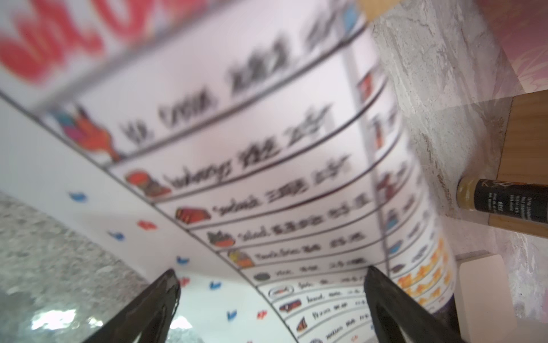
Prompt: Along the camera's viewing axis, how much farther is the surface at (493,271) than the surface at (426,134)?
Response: Looks like 7.9 cm.

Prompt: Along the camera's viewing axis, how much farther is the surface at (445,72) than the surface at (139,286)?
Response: Looks like 11.9 cm.

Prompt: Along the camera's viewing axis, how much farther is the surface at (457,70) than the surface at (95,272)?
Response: Looks like 13.8 cm.

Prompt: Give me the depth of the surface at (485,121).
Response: 26.7 cm, roughly.

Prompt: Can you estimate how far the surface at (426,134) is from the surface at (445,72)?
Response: Roughly 7.5 cm.

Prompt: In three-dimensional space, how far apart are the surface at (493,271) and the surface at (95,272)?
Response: It's about 45.9 cm.

